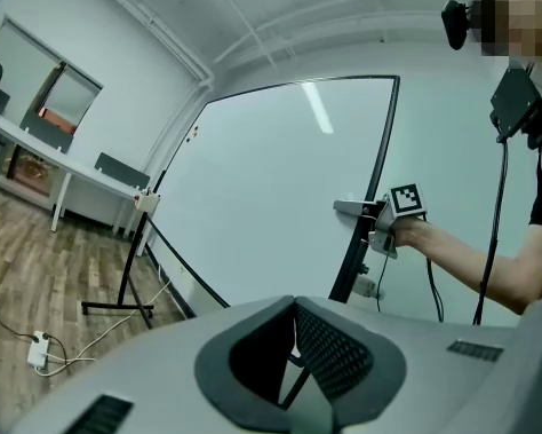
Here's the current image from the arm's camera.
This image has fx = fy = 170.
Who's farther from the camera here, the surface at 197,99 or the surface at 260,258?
the surface at 197,99
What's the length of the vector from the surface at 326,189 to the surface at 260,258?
0.255m
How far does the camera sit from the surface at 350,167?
0.405m
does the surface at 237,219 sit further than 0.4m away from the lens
yes
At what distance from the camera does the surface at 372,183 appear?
0.366m
